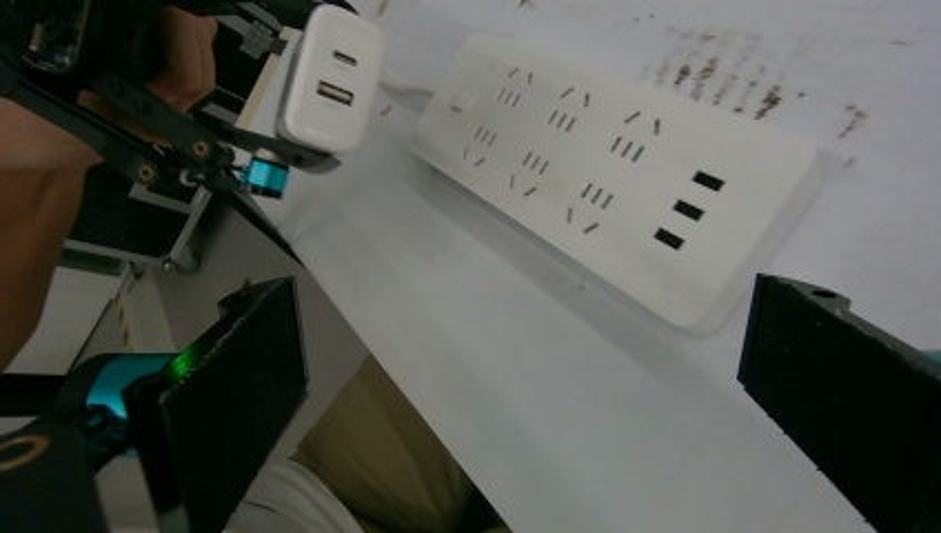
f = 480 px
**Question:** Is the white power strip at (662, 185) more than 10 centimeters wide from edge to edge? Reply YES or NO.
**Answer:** NO

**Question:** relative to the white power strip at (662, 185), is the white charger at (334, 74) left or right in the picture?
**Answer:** Left

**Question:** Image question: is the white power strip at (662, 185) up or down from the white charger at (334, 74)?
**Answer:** Down

